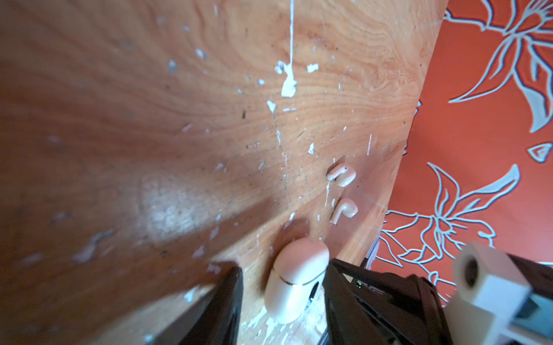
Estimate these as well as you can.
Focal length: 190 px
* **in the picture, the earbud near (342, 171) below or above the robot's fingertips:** above
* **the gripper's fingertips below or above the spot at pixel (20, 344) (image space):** above
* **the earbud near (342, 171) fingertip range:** 9.3 cm
